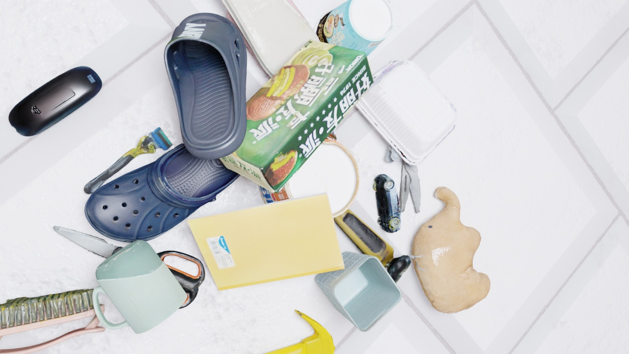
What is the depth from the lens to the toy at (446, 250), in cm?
81.6
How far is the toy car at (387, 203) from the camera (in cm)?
79.3
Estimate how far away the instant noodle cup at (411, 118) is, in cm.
78.4
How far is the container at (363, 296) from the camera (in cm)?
73.5
